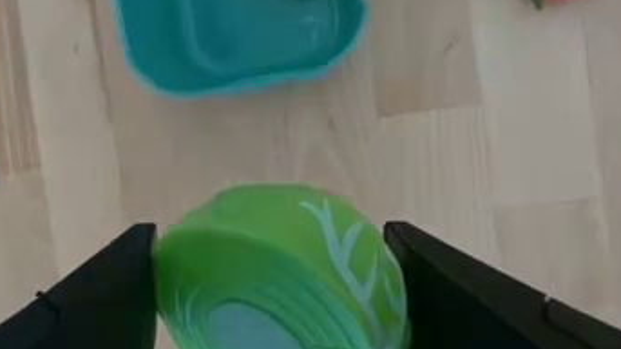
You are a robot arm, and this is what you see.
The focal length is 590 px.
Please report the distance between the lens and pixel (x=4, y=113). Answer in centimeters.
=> 31.2
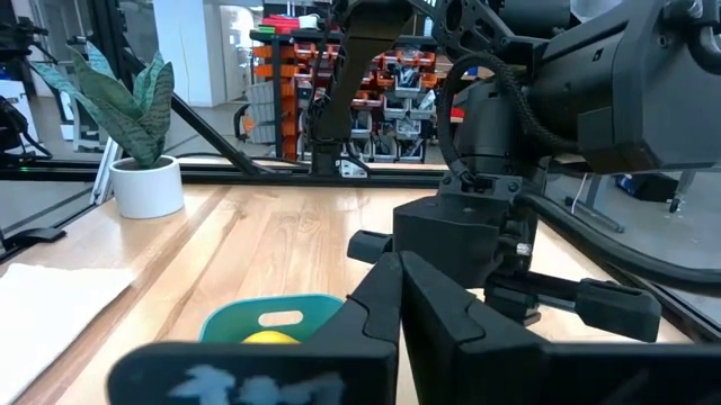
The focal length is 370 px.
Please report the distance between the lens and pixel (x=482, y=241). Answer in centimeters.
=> 16.4
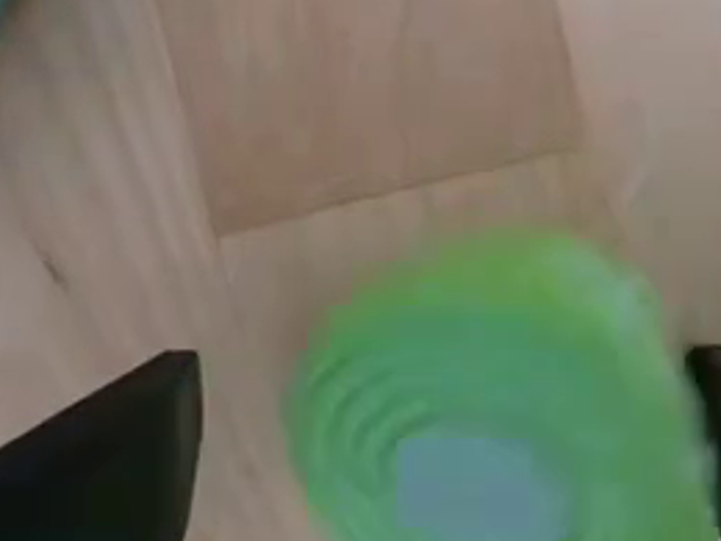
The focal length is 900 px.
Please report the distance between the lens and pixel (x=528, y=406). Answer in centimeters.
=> 9.5
